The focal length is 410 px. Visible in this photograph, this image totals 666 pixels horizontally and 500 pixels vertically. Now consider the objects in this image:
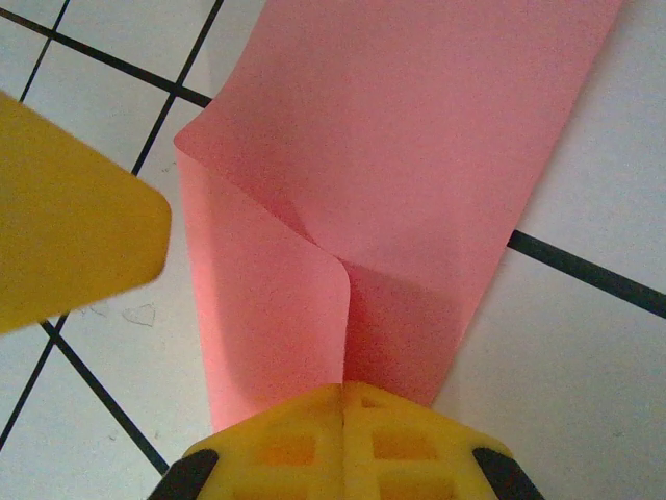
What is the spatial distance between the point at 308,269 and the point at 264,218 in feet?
0.069

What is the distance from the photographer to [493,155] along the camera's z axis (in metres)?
0.091

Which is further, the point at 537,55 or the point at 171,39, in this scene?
the point at 171,39

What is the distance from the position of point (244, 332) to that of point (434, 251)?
0.181ft

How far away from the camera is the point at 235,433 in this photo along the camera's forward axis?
69mm

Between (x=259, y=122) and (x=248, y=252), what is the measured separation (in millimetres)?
40

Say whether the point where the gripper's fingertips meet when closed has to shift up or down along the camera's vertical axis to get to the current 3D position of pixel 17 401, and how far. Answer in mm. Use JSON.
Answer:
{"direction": "down", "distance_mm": 21}

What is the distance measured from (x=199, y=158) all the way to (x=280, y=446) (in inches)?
3.69

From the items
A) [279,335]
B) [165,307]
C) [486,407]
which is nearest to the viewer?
[486,407]

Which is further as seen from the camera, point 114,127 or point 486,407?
point 114,127

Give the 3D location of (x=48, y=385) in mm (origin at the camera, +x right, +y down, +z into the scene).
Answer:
(-103, 47, 147)

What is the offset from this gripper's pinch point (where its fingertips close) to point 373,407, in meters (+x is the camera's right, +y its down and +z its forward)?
(0.006, -0.005, -0.014)

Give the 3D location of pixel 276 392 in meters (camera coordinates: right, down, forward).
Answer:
(-0.014, 0.035, 0.104)

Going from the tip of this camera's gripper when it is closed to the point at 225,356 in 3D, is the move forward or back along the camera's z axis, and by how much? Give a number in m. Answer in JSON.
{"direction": "forward", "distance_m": 0.020}

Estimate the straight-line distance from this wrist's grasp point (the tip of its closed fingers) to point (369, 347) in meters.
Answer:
0.015

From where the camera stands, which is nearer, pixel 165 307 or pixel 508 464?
pixel 508 464

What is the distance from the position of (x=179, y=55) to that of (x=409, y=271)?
4.60 inches

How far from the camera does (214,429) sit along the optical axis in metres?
0.111

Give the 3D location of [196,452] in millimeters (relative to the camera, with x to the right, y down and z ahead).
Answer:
(-21, 31, 64)

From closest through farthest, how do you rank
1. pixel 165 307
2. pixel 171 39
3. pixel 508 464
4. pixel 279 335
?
pixel 508 464
pixel 279 335
pixel 165 307
pixel 171 39

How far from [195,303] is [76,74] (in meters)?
0.127

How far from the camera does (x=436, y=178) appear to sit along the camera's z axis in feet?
0.313

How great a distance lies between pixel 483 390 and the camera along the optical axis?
84 millimetres

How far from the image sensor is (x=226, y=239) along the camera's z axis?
0.120 metres

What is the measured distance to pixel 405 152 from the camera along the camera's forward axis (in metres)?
0.100

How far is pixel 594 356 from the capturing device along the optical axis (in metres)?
0.077

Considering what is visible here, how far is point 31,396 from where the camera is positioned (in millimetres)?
150
